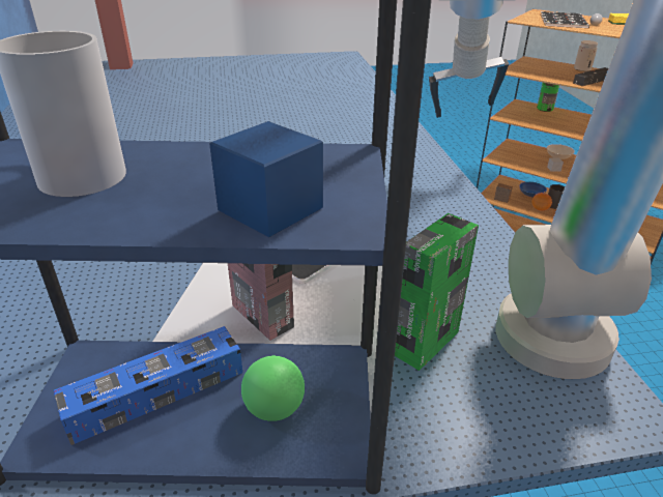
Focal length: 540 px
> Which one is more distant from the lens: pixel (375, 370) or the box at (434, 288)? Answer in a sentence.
The box at (434, 288) is further.
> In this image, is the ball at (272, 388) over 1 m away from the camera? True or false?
false
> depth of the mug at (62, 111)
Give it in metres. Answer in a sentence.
The mug at (62, 111) sits about 0.397 m away.
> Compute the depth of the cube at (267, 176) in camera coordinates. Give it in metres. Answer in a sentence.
That's 0.360 m.
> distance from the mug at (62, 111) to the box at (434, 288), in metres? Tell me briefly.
0.396 m or so.
